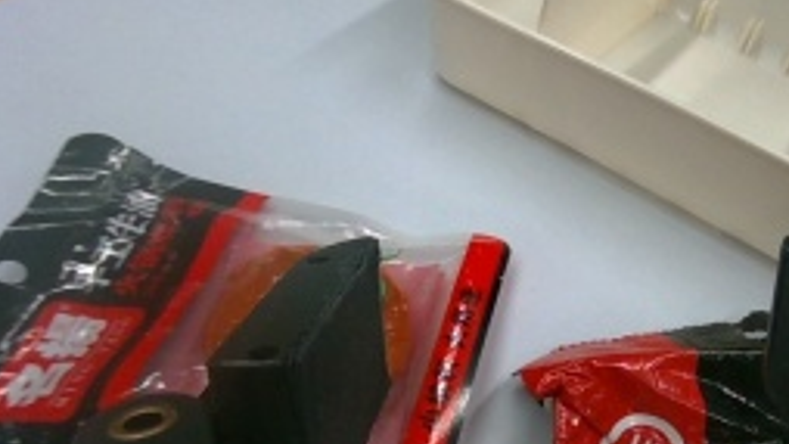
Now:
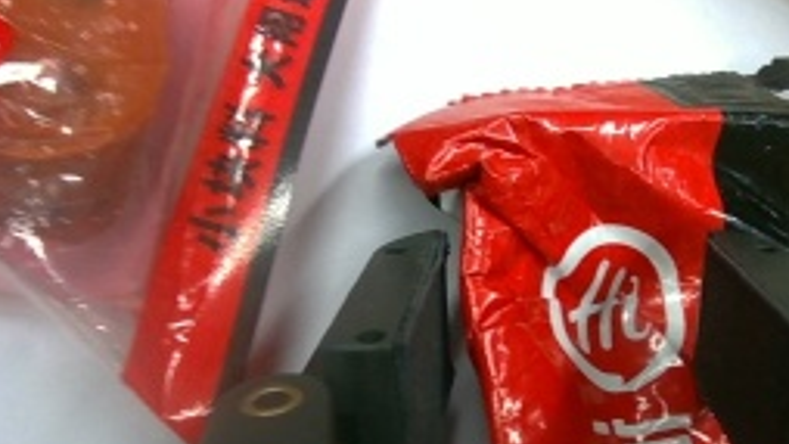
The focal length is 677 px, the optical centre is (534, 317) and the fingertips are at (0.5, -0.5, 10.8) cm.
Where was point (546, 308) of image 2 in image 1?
out of view
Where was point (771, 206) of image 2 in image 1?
[744, 401]
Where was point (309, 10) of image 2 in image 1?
[476, 307]
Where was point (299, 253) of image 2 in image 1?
[471, 432]
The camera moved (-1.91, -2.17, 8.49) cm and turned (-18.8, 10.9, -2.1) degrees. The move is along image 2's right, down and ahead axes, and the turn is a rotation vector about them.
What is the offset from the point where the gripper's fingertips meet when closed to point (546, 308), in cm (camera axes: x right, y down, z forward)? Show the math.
Same point in image 1: out of view, so can't triangulate
Depth ≈ 9.8 cm
Right of the camera = (x − centre x) × depth / focal length = (546 − 534) × 9.8 / 677 = 0.2 cm
Down from the camera = (y − centre y) × depth / focal length = (308 − 317) × 9.8 / 677 = -0.1 cm
Offset = (right, down, depth) − fingertips = (0.2, -0.1, 9.8) − (0.5, -0.5, 10.8) = (-0.3, 0.4, -1.0) cm
Would closing now pinch that exact spot? yes
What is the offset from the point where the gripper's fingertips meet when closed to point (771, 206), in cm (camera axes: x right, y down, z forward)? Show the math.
Same point in image 1: (744, 401)
Lens distortion: small
With the camera's turn undone = (744, 401) rotated by (18.8, -10.9, 2.1) degrees = (611, 182)
Disparity in x = 611 − 771 = -160 px
Pixels from centre = 611 − 534 = 77 px
Depth = (focal length × move right − pixels from centre × move ahead) / disparity = (677 × (-1.91) − 77 × 8.49) / (-160) = (-1293.07 − 653.73) / (-160) = -1946.8 / (-160) = 12.2 cm
Right of the camera = (x − centre x) × depth / focal length = (771 − 534) × 12.2 / 677 = 4.3 cm
Down from the camera = (y − centre y) × depth / focal length = (206 − 317) × 12.2 / 677 = -2.0 cm
Offset = (right, down, depth) − fingertips = (4.3, -2.0, 12.2) − (0.5, -0.5, 10.8) = (3.8, -1.5, 1.4) cm
Would closing now pinch that exact spot? no
